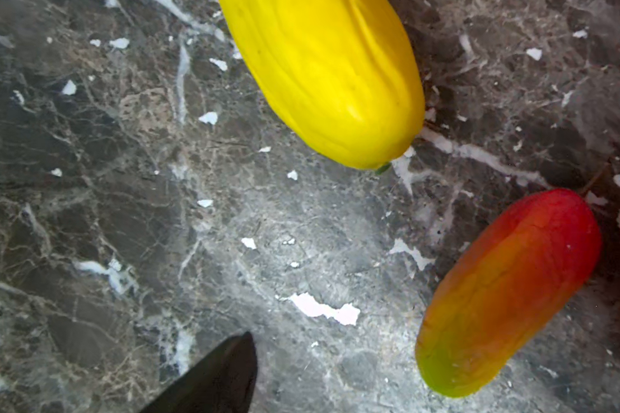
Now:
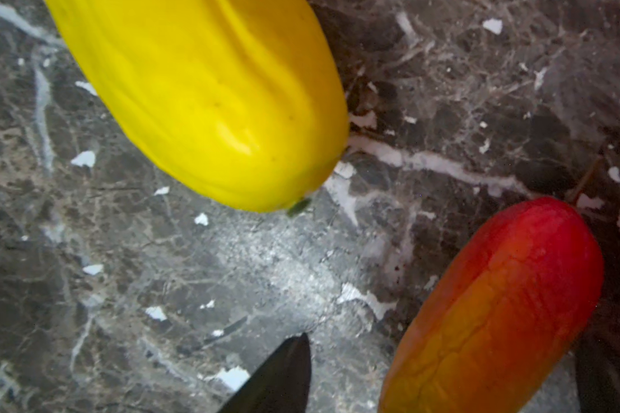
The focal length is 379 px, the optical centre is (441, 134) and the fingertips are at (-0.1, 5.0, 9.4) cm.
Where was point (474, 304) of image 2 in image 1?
[502, 255]
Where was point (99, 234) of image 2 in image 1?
[213, 177]
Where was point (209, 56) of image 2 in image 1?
[351, 55]
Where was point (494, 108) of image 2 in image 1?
[528, 117]
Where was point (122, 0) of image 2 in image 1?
[300, 12]
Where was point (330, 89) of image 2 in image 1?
[417, 87]
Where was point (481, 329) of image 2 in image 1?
[507, 274]
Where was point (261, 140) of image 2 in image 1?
[377, 116]
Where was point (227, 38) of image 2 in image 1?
[362, 44]
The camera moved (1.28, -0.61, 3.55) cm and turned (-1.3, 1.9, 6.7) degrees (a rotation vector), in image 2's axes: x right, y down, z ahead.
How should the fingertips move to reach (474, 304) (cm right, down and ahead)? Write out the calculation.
Match in image 1: (502, 255)
Lens distortion: small
Without the rotation = (502, 255) rotated by (1.3, -1.9, -6.7) degrees = (502, 238)
Shift in y = 238 - 304 = -66 px
Pixels from centre = 238 - 134 = 104 px
Depth = (focal length * move down - pixels from centre * move ahead) / shift = (379 * (-0.61) - 104 * 3.55) / (-66) = (-231.19 - 369.2) / (-66) = -600.39 / (-66) = 9.1 cm
Right of the camera ≈ 0.8 cm
Down from the camera ≈ 3.8 cm
Offset = (right, down, depth) - fingertips = (0.8, 3.8, 9.1) - (-0.1, 5.0, 9.4) = (0.9, -1.2, -0.3) cm
Would the fingertips close on that exact spot? maybe
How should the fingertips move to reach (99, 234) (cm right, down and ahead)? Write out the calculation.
Match in image 1: (213, 177)
Lens distortion: small
Without the rotation = (213, 177) rotated by (1.3, -1.9, -6.7) degrees = (203, 197)
Shift in x = 203 - 99 = 104 px
Pixels from centre = 203 - 441 = -238 px
Depth = (focal length * move right - pixels from centre * move ahead) / shift = (379 * 1.28 - (-238) * 3.55) / 104 = (485.12 - (-844.9)) / 104 = 1330.02 / 104 = 12.8 cm
Right of the camera ≈ -11.6 cm
Down from the camera ≈ 3.2 cm
Offset = (right, down, depth) - fingertips = (-11.6, 3.2, 12.8) - (-0.1, 5.0, 9.4) = (-11.5, -1.8, 3.4) cm
Would the fingertips close on that exact spot? no
